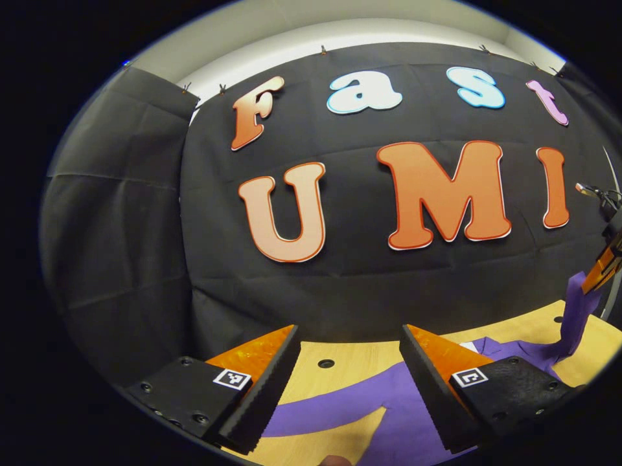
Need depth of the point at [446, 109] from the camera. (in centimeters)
Its depth is about 31.7 centimeters.
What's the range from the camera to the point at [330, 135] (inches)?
Looks like 16.8 inches.
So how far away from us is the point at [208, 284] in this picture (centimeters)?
I'd estimate 61.6 centimeters.
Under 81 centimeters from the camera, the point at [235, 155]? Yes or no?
yes
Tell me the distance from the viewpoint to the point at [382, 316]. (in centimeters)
About 46.4 centimeters.
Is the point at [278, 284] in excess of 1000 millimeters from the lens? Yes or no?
no
